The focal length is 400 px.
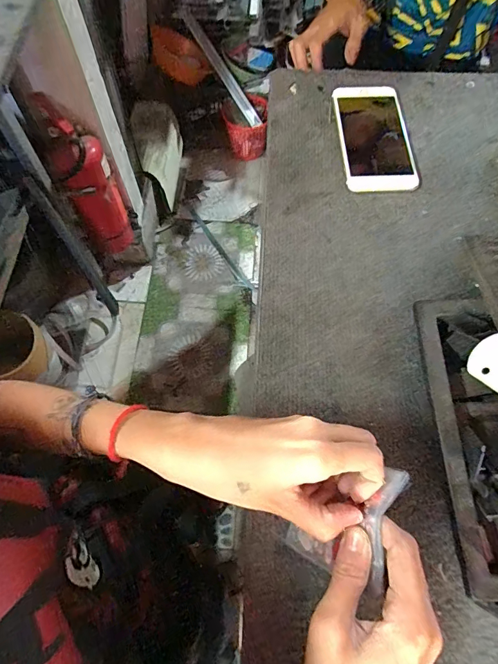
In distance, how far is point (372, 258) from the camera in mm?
394

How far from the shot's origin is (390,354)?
0.35 metres

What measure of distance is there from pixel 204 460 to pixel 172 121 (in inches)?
63.16

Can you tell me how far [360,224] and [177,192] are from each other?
1377 mm

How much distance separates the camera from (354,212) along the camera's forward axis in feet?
1.36

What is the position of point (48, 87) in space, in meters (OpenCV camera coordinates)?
(-0.456, -0.556, 0.905)

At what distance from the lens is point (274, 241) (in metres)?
0.40

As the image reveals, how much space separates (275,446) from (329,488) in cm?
6.3

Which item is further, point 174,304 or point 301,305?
point 174,304

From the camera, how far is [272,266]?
0.39 metres

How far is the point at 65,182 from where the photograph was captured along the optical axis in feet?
3.29

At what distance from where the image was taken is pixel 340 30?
1.962 ft

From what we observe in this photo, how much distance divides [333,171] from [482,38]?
1.844 ft

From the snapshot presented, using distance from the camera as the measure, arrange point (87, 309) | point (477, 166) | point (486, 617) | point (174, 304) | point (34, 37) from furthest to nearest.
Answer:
point (174, 304) > point (87, 309) > point (34, 37) > point (477, 166) > point (486, 617)

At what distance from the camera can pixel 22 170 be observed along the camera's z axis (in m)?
0.92

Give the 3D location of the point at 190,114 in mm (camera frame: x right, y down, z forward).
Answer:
(-249, -930, 1701)

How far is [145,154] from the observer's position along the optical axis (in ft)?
4.74

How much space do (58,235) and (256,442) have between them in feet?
3.65

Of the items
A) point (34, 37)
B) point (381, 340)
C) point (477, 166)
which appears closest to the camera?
point (381, 340)

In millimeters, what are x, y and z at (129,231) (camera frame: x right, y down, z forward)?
(-406, -340, 1350)

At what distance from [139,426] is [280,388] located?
12.6 centimetres

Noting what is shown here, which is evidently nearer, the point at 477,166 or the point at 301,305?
the point at 301,305

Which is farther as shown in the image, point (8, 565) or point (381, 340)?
point (381, 340)
